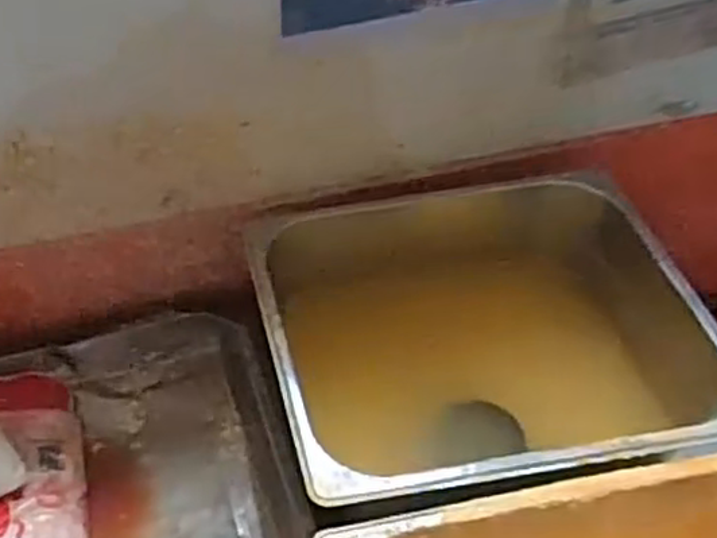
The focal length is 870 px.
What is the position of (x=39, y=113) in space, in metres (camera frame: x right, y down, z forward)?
(-0.231, -0.112, 0.594)

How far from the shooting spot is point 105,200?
68.3cm

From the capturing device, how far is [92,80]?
590mm

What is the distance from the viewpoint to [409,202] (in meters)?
0.764

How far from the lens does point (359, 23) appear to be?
645mm

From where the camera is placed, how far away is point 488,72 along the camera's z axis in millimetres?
716

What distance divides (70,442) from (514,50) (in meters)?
0.477

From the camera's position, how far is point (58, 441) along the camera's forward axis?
0.692 metres

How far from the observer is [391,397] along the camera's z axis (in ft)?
2.569

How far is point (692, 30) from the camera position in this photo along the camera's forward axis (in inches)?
30.14

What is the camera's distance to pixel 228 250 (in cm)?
74.5

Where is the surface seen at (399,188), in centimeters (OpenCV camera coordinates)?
(2.9, -7.1, 77.1)

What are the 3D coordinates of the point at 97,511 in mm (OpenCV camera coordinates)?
(-214, 197, 680)
